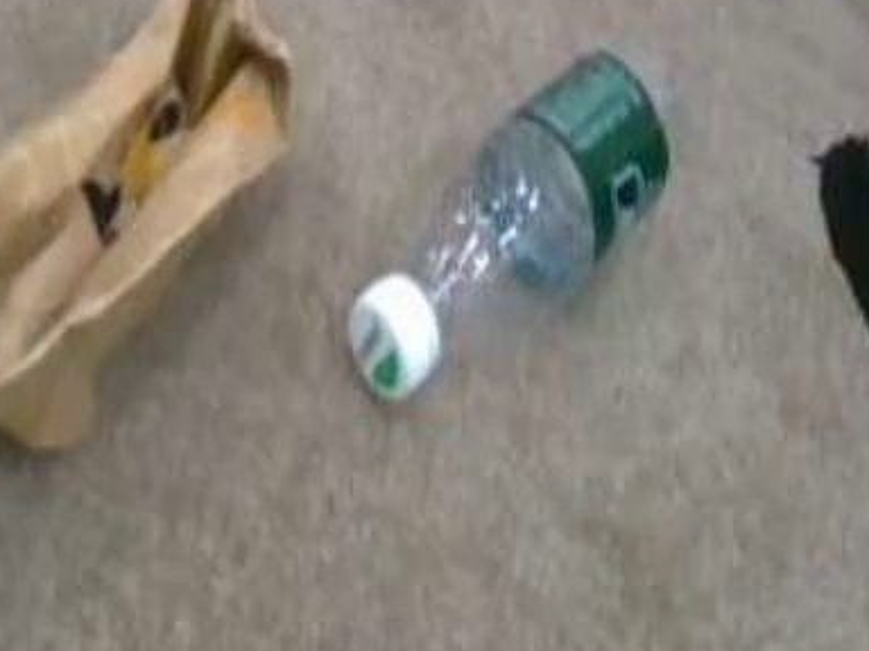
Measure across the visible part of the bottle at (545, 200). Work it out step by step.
Real span ≈ 14.7 cm
Edge pixels: (380, 397), (643, 84)
Apparent span = √((643 − 380)² + (397 − 84)²) = 409 px
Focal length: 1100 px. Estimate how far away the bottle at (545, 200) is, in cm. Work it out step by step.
Distance from the camera = focal length × real span ÷ apparent span = 1100 × 14.7 ÷ 409 = 39.5 cm
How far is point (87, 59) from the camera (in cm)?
45.8
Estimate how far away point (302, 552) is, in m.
0.36
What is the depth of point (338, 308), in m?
0.42
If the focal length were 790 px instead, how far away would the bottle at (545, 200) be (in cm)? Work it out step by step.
Distance from the camera = focal length × real span ÷ apparent span = 790 × 14.7 ÷ 409 = 28.4 cm
